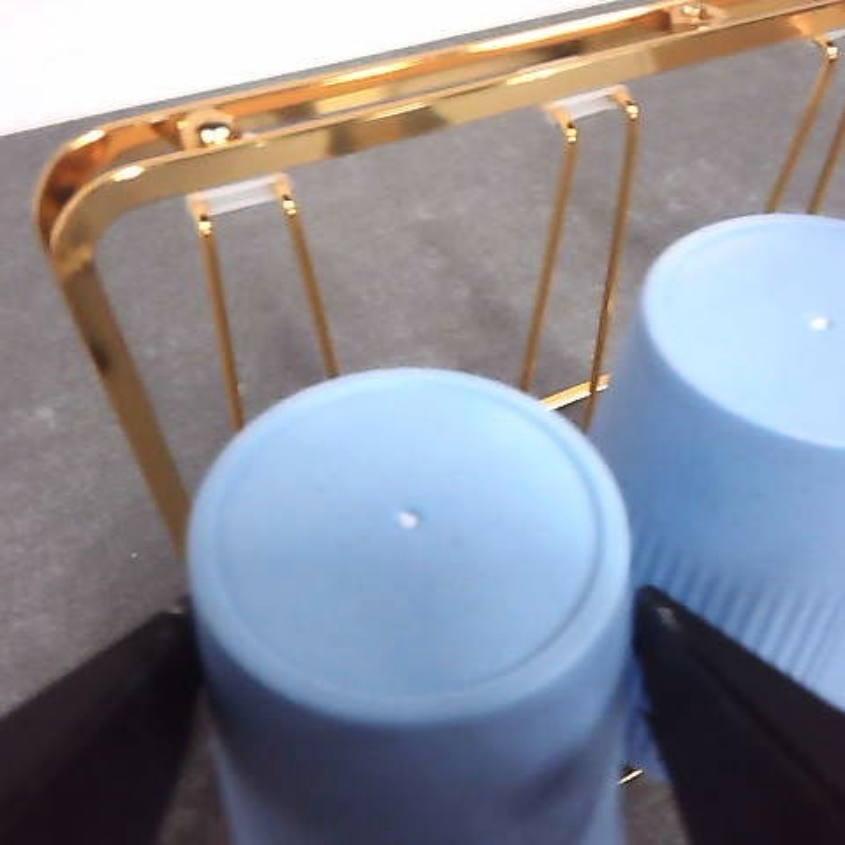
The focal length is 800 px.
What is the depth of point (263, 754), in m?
0.096
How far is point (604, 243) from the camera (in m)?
0.382
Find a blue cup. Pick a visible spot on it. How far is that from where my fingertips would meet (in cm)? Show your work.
Where the fingertips would meet: pixel (428, 616), depth ≈ 12.3 cm
Blue cup: pixel (411, 553), depth ≈ 9.7 cm
Ahead = object depth - fingertip depth = 9.7 - 12.3 = -2.6 cm
Right of the fingertips ≈ -0.2 cm
Down from the fingertips ≈ -1.4 cm
Straight-line distance = √(ahead² + right² + down²) = √((-2.6)² + (-0.2)² + (-1.4)²) = 3.0 cm
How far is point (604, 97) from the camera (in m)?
0.177
